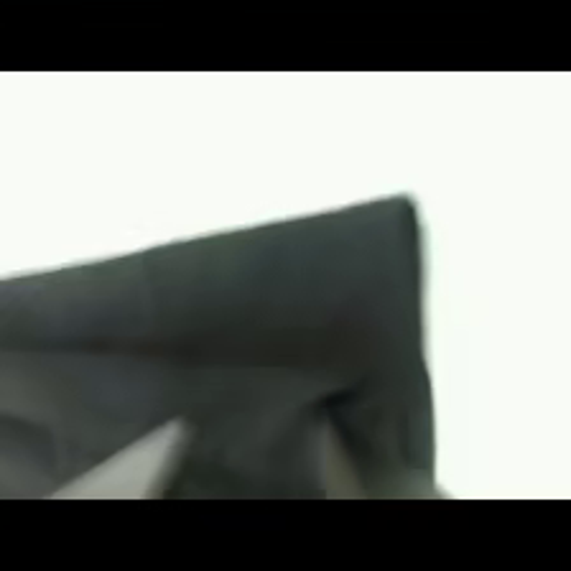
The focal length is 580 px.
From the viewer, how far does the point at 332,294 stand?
0.583 ft

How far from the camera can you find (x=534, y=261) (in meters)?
0.161

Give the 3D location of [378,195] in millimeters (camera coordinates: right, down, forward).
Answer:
(41, -39, 185)

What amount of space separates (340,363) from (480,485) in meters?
0.057

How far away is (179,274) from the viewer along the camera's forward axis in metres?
0.192

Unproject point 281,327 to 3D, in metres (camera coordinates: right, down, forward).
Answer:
(0.011, 0.003, 0.183)

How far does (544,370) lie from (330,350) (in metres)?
0.060

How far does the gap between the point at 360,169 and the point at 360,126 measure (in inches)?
0.52

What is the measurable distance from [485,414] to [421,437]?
0.065 feet

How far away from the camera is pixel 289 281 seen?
0.180 m

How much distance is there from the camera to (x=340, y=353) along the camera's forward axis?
0.181 m

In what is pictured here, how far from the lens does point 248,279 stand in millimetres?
184

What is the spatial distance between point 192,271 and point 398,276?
65 millimetres

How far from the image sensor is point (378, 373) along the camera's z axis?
179 millimetres

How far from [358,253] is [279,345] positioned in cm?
3.8

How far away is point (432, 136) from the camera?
17.3 centimetres

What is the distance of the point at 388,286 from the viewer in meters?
0.175

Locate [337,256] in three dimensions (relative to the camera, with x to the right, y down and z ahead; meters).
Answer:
(0.027, -0.018, 0.176)
